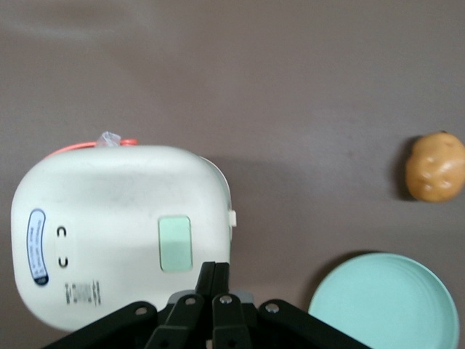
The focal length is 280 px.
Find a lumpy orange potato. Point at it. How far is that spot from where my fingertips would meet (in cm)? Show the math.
Where the fingertips would meet: pixel (218, 271), depth: about 15.5 cm
Lumpy orange potato: pixel (435, 166), depth: about 33.9 cm
Forward = object depth - fingertip depth = 33.9 - 15.5 = 18.4 cm
Right of the fingertips: about 25.4 cm
Down from the fingertips: about -6.3 cm
Total distance = sqrt(forward^2 + right^2 + down^2) = sqrt(18.4^2 + 25.4^2 + (-6.3)^2) = 32.0 cm
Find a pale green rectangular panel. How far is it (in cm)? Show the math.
Position in the image: (176, 243)
Edges: (174, 216), (176, 271)
Apparent size = sqrt((176 - 174)^2 + (271 - 216)^2) = 55 px
Physical size: about 4.4 cm
Distance from the camera = focal length * physical size / apparent size = 280 * 4.4 / 55 = 22.4 cm
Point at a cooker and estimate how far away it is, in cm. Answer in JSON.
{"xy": [120, 233], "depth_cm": 22.1}
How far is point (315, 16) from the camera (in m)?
0.39
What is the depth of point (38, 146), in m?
0.41
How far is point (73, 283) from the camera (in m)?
0.22
